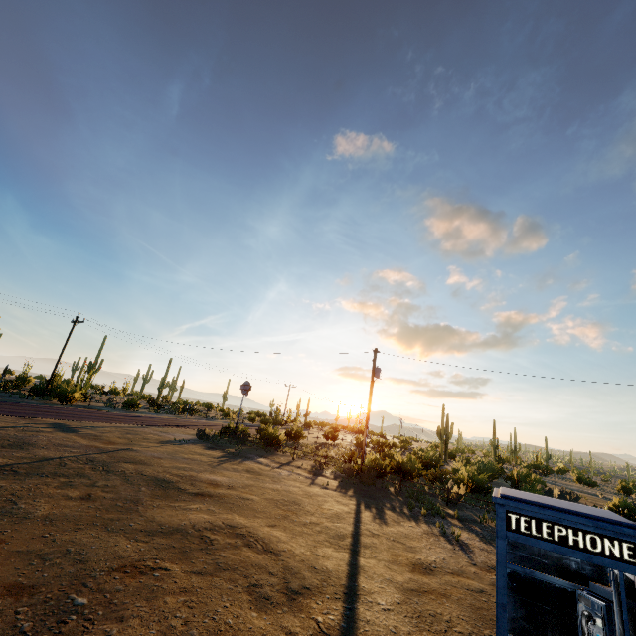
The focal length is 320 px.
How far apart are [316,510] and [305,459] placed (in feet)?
39.6

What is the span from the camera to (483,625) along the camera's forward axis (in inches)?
234

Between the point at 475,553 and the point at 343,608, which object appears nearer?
the point at 343,608

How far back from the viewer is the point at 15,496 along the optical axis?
304 inches

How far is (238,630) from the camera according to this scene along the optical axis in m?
4.61

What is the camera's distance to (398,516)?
1248 cm

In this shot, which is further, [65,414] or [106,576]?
[65,414]

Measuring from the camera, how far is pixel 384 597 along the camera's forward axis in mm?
6223

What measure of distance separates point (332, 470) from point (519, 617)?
17.6 meters

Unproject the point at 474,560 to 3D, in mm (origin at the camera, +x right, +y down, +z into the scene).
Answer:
(4545, 7056, 9234)

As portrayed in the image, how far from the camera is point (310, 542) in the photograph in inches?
326

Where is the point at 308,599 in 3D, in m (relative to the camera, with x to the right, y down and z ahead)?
(-0.17, 5.05, 5.70)

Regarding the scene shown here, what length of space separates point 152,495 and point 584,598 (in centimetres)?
1038

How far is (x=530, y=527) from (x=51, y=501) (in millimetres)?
10191

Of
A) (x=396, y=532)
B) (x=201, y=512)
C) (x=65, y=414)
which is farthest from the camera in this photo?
(x=65, y=414)

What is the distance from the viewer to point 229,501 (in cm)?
1030

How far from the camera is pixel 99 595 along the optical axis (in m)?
4.82

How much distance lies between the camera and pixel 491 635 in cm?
568

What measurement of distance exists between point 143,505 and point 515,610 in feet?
29.4

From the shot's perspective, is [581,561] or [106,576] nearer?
[581,561]

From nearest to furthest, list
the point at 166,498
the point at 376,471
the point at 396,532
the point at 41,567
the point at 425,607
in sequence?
1. the point at 41,567
2. the point at 425,607
3. the point at 166,498
4. the point at 396,532
5. the point at 376,471

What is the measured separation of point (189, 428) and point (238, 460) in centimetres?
1157

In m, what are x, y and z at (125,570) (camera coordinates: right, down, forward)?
(-3.36, 4.42, 5.56)
